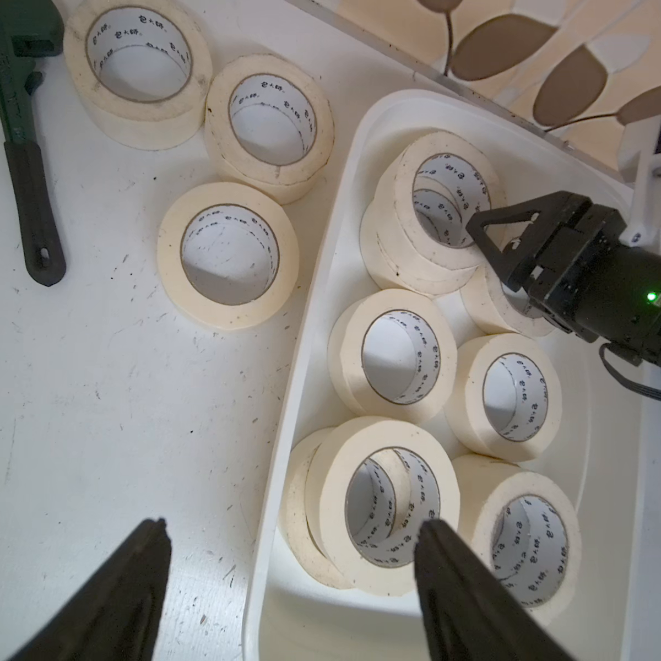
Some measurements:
Input: The green pipe wrench is the target. How far do I shift sideways and vertically to align, in m?
Output: left: 0.217 metres / up: 0.156 metres
Input: Relative to my gripper, is the black handle @ (41, 242) on the left or the right?
Output: left
Input: How far is the black handle @ (41, 242) displaced vertically from the end effector's aim, in the end effector frame, in m?
Output: up: 0.015 metres
Input: Is the cream masking-tape roll @ (228, 251) within a radius of 0.52 metres around the gripper fingertips? Answer yes or no.
Output: yes
Input: If the hand keeps moving straight where it points, how far until the fingertips are level with the green pipe wrench, in m?
Output: 0.297 metres
Input: Approach-axis distance from fingertips to the black handle @ (41, 242), please. In m, please.
Output: 0.220 metres
